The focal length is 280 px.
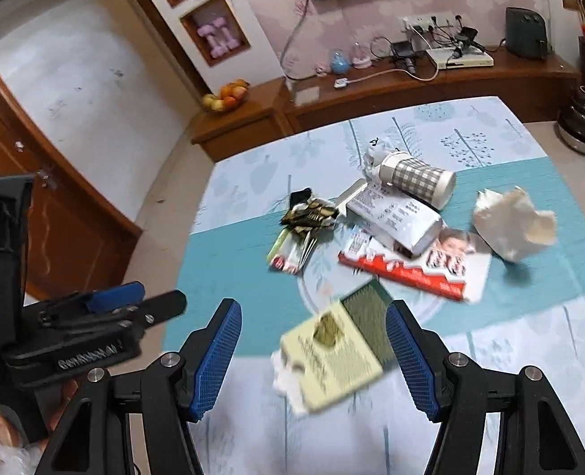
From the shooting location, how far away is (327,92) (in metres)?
1.308

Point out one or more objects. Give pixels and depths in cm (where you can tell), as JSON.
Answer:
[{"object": "dark vase", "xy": [583, 123]}, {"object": "yellow-green box", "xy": [337, 351], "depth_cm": 26.5}, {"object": "white carton", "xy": [395, 217], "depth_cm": 31.6}, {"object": "checked paper cup", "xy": [422, 177], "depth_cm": 30.7}, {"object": "plastic bag", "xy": [15, 472]}, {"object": "wooden sideboard", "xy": [391, 96], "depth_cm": 117.6}]

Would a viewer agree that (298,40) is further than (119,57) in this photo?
No

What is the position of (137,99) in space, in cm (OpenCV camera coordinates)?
(-157.6, -137.1, 220.1)

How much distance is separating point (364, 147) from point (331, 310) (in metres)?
0.315

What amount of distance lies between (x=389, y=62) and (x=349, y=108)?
0.432 metres

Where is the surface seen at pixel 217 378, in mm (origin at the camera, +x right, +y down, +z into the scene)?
(-26, 47, 83)

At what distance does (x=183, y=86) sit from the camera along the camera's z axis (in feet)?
9.386

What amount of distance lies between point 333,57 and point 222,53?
0.668 m

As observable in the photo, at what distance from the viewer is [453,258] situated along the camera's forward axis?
28.4 cm

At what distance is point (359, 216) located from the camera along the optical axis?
1.144ft

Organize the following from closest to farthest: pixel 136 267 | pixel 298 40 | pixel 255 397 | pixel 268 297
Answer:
pixel 255 397 → pixel 268 297 → pixel 298 40 → pixel 136 267

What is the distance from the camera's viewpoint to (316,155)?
0.511 meters

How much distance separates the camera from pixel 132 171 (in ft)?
7.198

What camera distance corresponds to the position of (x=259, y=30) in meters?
1.225

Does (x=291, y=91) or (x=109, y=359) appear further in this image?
(x=291, y=91)

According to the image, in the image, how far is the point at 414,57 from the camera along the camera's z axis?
3.669ft

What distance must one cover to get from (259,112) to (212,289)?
3.431 ft
